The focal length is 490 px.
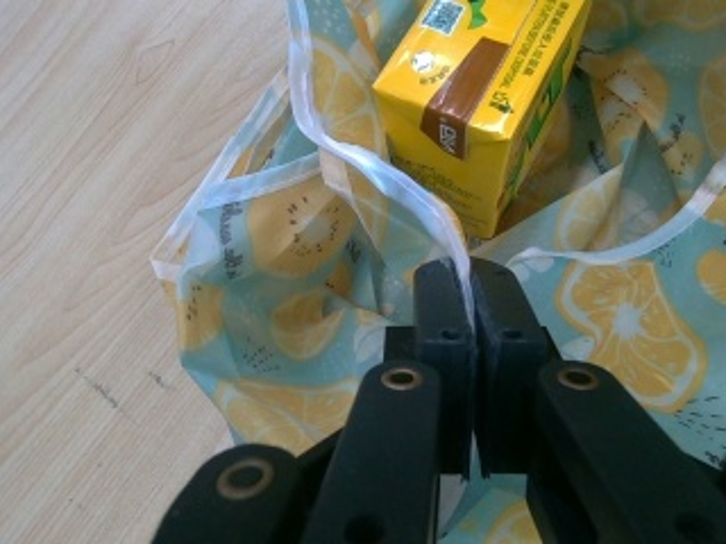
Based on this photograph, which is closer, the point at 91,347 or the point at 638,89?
the point at 638,89

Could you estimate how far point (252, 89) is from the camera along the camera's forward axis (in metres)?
0.265

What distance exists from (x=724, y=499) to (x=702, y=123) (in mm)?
191

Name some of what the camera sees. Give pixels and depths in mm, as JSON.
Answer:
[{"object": "cloth", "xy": [631, 295], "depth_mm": 179}, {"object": "carton", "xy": [479, 91], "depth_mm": 124}]

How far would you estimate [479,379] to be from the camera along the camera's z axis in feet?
0.276

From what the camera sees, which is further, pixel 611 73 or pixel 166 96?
pixel 166 96

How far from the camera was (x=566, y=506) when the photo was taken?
0.066 metres

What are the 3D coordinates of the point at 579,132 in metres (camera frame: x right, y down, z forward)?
(0.102, -0.066, 0.222)

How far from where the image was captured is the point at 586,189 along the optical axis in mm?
189

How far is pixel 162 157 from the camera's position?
0.867 feet

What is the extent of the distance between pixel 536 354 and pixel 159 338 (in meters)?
0.208

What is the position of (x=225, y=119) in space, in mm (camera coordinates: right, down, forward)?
(-71, -80, 263)

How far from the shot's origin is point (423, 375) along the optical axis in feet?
0.235

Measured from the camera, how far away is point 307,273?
0.580 ft

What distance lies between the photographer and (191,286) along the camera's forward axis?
147 millimetres

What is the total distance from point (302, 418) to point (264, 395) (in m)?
0.015

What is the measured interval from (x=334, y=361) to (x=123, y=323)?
124 millimetres

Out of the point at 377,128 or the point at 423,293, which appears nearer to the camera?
the point at 423,293
